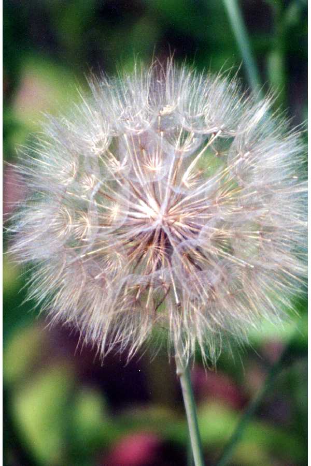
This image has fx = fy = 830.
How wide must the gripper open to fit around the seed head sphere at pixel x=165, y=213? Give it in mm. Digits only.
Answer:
83
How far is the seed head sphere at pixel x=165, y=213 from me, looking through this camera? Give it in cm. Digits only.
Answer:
22.8
